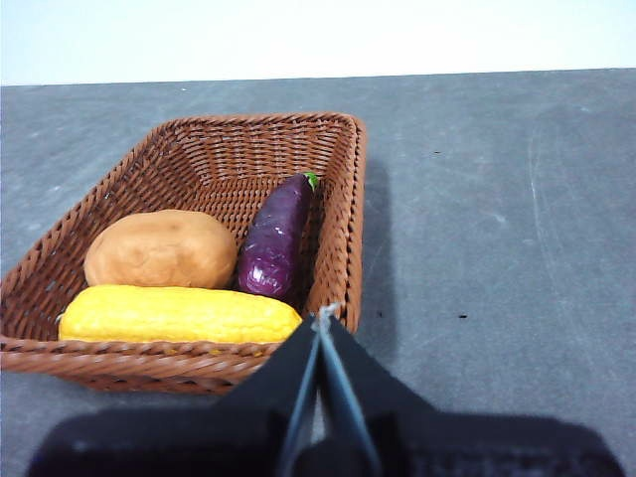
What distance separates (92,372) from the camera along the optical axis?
0.192 m

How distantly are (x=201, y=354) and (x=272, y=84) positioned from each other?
58.1 cm

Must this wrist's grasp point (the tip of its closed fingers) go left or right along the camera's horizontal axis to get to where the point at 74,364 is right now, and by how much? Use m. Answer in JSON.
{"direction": "left", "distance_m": 0.107}

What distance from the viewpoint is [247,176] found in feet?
1.399

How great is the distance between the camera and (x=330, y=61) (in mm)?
697

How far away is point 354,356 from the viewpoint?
10.0 centimetres

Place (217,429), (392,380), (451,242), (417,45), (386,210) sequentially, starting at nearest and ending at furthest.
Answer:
(217,429) < (392,380) < (451,242) < (386,210) < (417,45)

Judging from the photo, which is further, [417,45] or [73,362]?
[417,45]

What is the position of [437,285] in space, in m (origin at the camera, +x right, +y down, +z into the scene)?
(0.077, 0.034, 0.309)

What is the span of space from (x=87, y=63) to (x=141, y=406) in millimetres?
687

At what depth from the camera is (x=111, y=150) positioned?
52.6 cm

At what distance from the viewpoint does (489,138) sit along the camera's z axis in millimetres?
490

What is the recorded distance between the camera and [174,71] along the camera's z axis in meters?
0.733

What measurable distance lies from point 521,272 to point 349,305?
163 millimetres

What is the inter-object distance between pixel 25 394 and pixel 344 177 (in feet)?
0.780

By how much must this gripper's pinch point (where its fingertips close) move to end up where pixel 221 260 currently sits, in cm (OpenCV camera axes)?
(-6.1, -1.2, 12.9)

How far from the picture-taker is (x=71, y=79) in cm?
75.8

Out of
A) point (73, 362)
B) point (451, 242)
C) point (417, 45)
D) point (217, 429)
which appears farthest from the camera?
point (417, 45)

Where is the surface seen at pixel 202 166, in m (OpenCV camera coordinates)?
(-0.117, -0.067, 0.423)

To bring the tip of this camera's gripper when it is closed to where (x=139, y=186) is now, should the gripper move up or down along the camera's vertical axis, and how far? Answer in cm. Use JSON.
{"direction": "up", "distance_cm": 6.6}

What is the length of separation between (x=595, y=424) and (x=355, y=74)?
60.1 cm

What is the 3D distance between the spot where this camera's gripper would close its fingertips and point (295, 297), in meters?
0.160

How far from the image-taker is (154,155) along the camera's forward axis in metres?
0.382

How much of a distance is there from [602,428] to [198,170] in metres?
0.362

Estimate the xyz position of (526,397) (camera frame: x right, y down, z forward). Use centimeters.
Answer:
(10.5, 8.5, 23.7)

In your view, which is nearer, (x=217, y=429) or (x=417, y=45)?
(x=217, y=429)

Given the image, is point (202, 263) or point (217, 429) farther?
point (202, 263)
